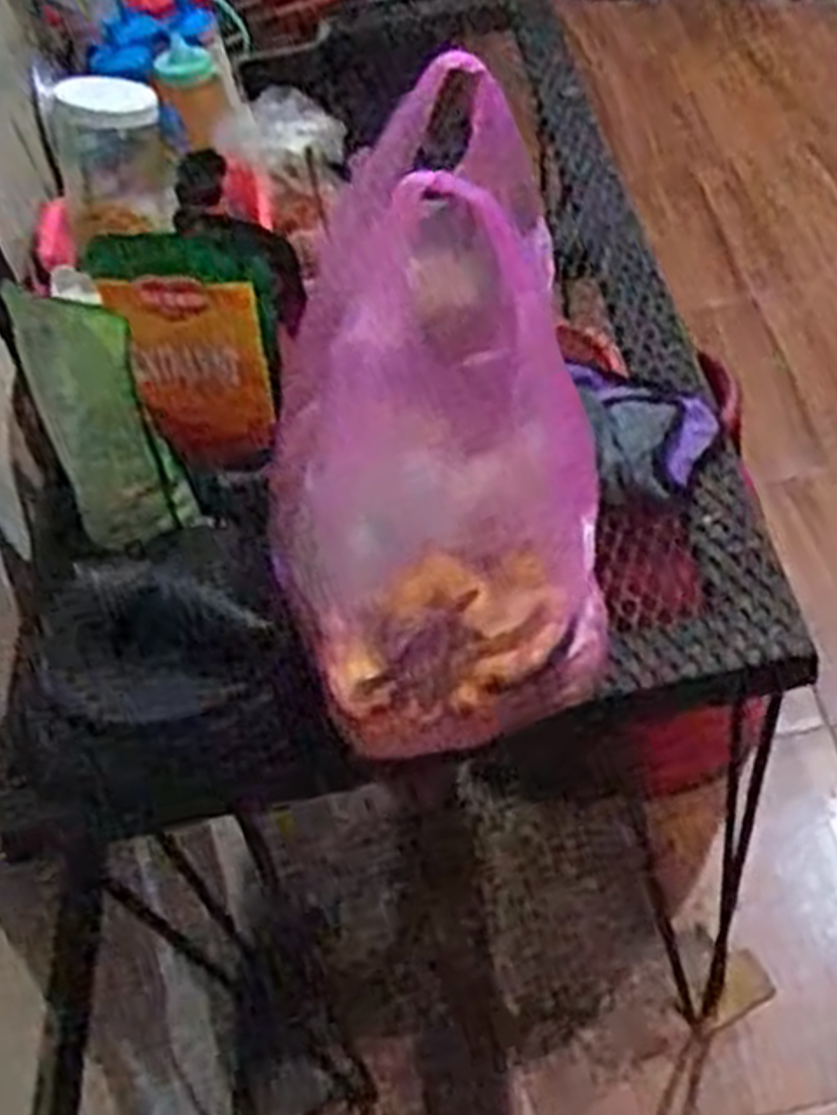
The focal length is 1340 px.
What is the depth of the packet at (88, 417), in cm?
102.7
